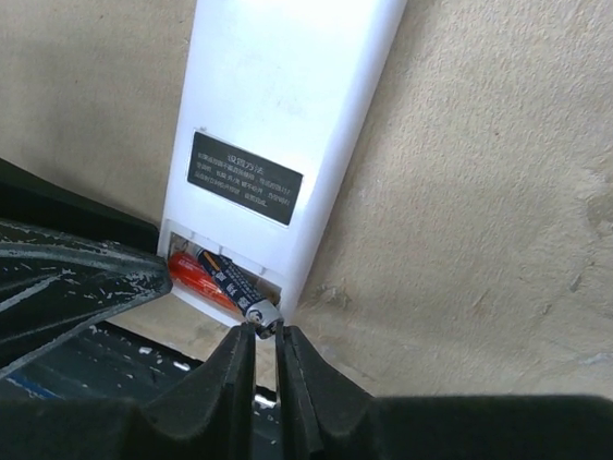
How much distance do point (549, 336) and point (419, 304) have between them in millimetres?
38

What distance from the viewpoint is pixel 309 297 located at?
0.555 ft

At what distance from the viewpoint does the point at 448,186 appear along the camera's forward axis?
0.14m

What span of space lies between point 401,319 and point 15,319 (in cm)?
12.4

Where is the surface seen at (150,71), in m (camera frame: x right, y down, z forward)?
(-0.054, -0.055, 0.161)

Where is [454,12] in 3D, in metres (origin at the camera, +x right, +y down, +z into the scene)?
(0.037, -0.055, 0.123)

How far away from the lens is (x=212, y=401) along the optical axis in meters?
0.08

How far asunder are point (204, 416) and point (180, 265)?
9.5cm

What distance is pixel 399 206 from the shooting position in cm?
14.6

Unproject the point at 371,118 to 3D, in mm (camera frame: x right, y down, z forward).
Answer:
(19, -32, 140)

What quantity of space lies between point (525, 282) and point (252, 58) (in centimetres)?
9.9

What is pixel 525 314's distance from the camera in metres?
0.14

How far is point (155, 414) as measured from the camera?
0.07 metres

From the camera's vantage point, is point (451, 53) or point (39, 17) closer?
point (451, 53)

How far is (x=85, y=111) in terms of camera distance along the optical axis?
179mm

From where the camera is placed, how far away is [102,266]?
0.14m

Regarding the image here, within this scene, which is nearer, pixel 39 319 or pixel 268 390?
pixel 39 319

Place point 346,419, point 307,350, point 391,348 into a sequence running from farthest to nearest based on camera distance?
point 391,348 → point 307,350 → point 346,419

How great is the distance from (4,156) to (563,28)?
0.22 m

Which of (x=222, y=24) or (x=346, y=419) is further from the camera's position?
(x=222, y=24)

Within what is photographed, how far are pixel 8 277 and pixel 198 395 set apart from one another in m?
0.08

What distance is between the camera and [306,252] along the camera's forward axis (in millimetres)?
144

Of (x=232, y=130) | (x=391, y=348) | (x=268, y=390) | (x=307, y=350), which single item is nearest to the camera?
(x=307, y=350)
